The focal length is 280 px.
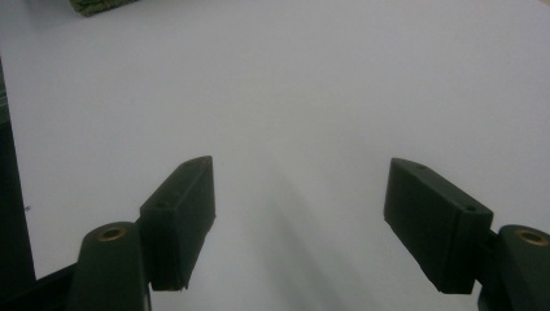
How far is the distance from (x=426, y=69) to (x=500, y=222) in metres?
0.14

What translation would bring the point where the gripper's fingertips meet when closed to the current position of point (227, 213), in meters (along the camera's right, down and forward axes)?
(-0.038, 0.030, 0.064)

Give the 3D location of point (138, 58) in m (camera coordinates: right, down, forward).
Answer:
(-0.123, -0.087, 0.254)

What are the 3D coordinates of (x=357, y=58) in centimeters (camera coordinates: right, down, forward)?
(7.5, -8.7, 25.4)

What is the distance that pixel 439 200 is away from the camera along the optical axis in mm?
75

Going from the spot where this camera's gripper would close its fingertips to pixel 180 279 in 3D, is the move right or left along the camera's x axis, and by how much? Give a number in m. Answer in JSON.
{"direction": "left", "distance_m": 0.032}

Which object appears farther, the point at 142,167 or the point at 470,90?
the point at 470,90

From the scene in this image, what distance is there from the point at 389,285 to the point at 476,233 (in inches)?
3.89

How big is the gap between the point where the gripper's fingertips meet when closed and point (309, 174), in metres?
0.08

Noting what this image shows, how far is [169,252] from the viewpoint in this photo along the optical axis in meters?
0.07

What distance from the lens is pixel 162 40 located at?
26.8 cm

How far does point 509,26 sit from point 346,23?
16.2 cm

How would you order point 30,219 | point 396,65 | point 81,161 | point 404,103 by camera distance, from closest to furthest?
point 30,219 → point 81,161 → point 404,103 → point 396,65

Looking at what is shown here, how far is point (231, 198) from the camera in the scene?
0.18 metres

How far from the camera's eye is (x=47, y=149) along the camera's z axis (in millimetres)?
201

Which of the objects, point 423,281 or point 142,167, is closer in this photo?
point 423,281

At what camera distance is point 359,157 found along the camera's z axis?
0.20 m

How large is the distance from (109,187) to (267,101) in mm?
128

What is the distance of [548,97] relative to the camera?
0.743ft

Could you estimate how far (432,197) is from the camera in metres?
0.08

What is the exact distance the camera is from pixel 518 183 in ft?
0.61

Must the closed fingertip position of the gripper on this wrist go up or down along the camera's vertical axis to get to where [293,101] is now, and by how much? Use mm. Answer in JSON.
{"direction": "up", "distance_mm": 49}

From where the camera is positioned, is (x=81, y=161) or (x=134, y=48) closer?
(x=81, y=161)

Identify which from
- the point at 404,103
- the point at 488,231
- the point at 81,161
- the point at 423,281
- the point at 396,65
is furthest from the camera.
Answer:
the point at 396,65

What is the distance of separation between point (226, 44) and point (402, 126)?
0.564 ft

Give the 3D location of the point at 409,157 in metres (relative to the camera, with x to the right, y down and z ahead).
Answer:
(0.094, 0.001, 0.197)

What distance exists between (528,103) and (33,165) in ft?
1.23
